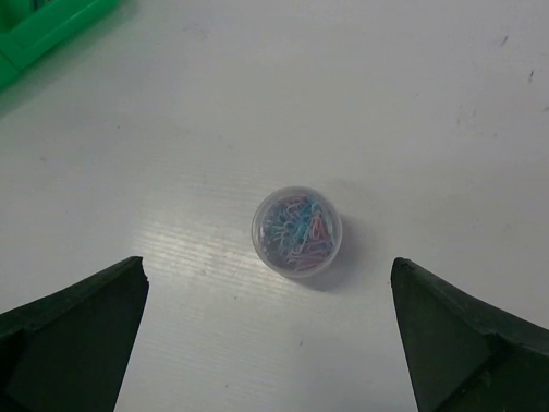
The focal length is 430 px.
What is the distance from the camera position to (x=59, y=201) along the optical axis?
0.378 meters

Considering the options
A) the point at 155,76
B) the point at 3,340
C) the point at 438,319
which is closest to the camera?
the point at 3,340

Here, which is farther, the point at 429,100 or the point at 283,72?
the point at 283,72

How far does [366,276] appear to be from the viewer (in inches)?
12.13

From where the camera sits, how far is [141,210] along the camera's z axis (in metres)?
0.359

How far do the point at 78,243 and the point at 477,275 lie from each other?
1.035ft

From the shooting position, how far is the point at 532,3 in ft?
1.103

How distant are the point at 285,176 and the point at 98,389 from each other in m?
0.247

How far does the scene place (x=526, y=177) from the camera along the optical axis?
0.303 metres

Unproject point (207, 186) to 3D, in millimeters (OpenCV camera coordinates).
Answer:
(-55, -16, 353)

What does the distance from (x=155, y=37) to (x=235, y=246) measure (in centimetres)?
21.8

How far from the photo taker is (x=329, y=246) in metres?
0.271

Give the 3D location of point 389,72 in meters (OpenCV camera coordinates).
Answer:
(0.093, -0.108, 0.346)

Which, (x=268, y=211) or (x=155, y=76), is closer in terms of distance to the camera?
(x=268, y=211)

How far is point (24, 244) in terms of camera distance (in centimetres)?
37.4

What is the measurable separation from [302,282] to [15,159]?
0.292m

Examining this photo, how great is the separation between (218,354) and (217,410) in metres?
0.038

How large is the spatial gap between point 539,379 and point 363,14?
360 mm

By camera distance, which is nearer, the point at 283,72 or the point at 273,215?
the point at 273,215

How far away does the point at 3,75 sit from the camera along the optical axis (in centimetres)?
39.3

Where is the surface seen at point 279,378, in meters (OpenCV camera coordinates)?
(0.003, 0.123, 0.302)

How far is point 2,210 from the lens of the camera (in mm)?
388

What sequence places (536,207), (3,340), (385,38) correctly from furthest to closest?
(385,38), (536,207), (3,340)
